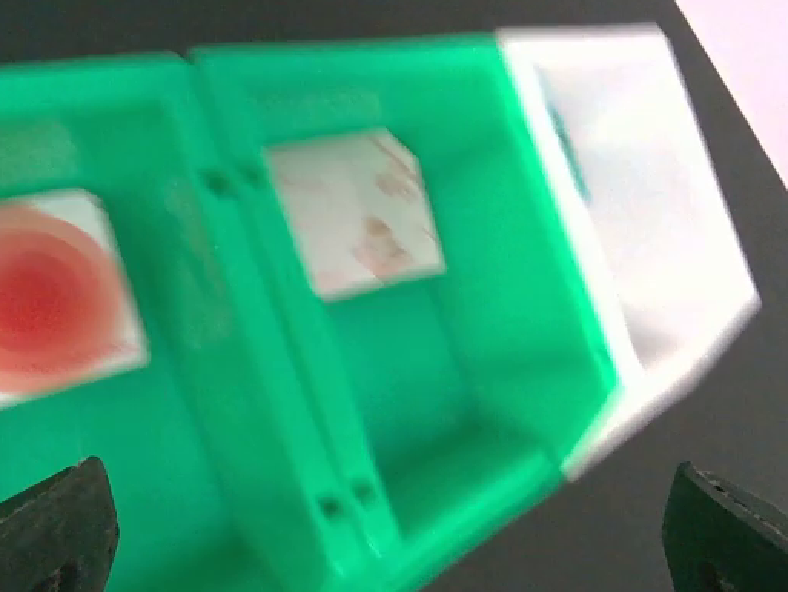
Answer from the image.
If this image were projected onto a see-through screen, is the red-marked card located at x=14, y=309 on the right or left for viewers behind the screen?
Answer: Right.
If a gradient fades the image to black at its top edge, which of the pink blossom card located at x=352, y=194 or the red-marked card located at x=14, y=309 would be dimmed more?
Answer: The pink blossom card.
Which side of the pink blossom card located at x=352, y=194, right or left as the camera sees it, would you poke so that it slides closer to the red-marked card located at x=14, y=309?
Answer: Right.
